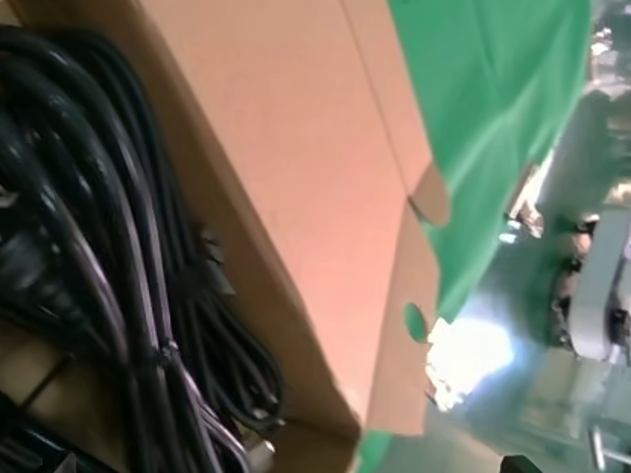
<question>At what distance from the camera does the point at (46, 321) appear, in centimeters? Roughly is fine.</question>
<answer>19cm</answer>
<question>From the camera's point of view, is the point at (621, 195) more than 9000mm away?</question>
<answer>no</answer>
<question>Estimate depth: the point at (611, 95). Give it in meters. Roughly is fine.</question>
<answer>4.15m</answer>
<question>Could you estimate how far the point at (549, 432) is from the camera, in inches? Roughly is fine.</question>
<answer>149in</answer>
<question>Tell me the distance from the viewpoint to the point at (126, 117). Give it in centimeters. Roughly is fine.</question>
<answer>17cm</answer>
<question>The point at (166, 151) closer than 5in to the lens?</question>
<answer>no</answer>
